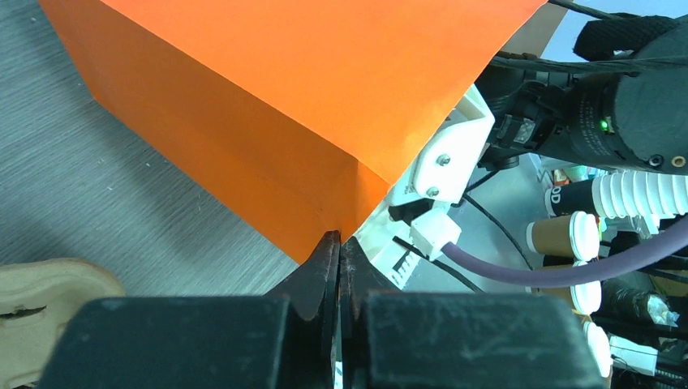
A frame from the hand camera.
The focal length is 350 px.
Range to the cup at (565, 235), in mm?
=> The depth is 629 mm.
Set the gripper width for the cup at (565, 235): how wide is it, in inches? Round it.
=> It measures about 3 in.
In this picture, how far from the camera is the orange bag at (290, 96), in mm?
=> Around 123 mm.
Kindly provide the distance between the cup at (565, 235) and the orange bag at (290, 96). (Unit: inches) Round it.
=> Somewhere around 26 in.
